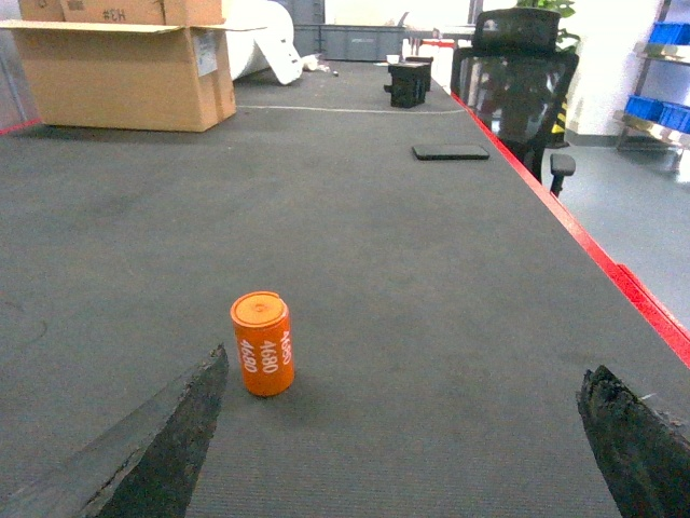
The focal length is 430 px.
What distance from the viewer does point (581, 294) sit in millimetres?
532

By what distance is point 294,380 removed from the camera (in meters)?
0.394

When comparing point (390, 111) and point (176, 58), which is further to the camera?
point (390, 111)

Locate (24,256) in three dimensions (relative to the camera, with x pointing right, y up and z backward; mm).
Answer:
(-442, 17, -578)

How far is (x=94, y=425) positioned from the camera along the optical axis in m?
0.347

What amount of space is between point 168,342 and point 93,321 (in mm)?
98

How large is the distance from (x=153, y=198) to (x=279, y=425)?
56.6cm

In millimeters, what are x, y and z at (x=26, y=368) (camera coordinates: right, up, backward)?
(-303, -92, -400)

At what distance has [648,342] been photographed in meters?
0.453

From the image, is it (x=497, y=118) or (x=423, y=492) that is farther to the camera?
(x=497, y=118)

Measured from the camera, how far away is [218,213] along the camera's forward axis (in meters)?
0.710

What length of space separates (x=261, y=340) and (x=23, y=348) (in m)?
0.266

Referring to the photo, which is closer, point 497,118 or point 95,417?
point 95,417

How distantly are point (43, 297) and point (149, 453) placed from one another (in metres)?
0.534

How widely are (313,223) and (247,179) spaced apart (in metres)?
0.246

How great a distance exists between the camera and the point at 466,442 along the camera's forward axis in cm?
34.3

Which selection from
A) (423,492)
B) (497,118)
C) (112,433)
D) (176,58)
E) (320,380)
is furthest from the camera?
(497,118)

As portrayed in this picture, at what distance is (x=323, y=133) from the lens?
3.825 feet

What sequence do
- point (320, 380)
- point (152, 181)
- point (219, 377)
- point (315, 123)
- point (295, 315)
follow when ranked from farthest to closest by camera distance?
point (315, 123) → point (152, 181) → point (295, 315) → point (320, 380) → point (219, 377)

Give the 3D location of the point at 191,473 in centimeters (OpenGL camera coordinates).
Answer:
(-3.2, -4.0, -8.5)

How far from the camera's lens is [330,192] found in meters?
0.802

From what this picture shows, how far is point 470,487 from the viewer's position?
31.2 centimetres
